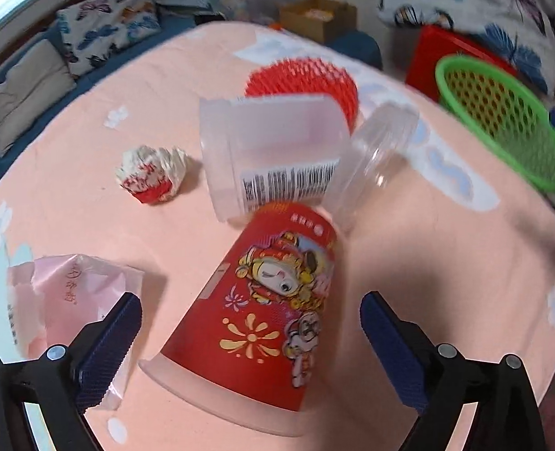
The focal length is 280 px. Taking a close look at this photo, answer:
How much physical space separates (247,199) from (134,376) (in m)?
0.156

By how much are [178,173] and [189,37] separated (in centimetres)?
34.1

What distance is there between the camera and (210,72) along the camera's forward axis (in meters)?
0.322

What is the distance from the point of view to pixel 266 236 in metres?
0.142

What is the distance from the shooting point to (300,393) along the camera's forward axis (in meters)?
0.113

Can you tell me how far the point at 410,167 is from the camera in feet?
0.745

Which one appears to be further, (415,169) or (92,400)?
(415,169)

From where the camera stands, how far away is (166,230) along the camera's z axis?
0.217 metres

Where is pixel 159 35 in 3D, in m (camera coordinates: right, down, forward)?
(-0.598, -1.009, 1.107)

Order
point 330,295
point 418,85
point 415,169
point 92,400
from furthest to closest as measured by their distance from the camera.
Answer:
point 418,85 → point 415,169 → point 330,295 → point 92,400

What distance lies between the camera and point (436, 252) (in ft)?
0.622

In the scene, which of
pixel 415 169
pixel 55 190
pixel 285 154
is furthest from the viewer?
pixel 55 190

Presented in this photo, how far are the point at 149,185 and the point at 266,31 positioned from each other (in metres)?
0.348

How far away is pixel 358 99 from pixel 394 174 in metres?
0.106

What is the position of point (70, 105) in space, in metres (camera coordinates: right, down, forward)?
(-0.342, -0.201, 0.334)

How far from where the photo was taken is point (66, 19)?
2.838 feet

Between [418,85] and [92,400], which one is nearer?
[92,400]

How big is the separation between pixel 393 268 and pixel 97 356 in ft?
0.610

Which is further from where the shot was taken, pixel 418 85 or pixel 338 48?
pixel 338 48

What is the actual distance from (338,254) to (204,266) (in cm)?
10.0

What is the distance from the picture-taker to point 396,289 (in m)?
0.181

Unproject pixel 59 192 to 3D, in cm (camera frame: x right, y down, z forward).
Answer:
(-26.1, -3.9, 25.5)

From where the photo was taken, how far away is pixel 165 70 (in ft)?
1.118
